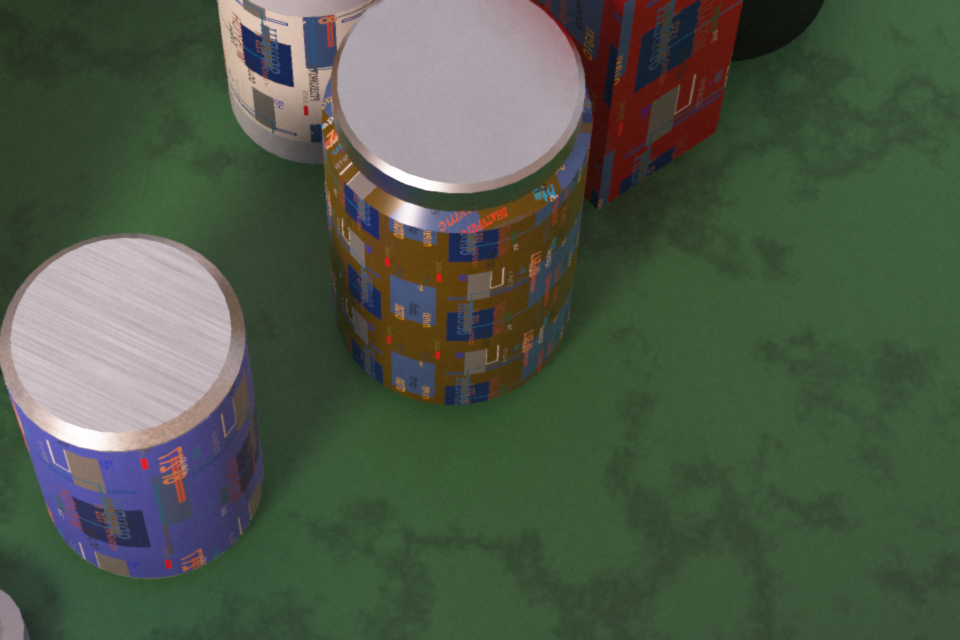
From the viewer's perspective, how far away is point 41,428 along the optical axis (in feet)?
2.364

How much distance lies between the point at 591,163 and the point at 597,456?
105 mm

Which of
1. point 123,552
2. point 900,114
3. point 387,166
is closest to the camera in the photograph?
point 387,166

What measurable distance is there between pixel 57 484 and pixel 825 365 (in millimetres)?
273

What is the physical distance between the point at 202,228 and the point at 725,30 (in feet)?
0.655

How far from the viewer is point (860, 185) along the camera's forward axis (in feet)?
2.920

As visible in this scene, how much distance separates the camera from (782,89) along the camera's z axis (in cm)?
90.9

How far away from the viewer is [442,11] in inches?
29.35

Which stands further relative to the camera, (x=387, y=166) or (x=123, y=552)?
(x=123, y=552)

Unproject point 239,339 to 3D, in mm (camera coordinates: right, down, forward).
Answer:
(-73, 6, 734)

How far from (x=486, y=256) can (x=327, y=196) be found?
2.47 inches

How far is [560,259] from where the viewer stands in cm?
78.3

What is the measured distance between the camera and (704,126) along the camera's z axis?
2.911ft

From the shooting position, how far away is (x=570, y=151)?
0.738 m

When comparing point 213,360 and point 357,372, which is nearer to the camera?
point 213,360

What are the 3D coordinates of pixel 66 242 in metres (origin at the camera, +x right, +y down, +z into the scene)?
(-0.148, -0.028, 0.871)

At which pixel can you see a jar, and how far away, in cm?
(454, 193), 71.8 cm

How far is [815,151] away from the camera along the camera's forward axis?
89.6cm
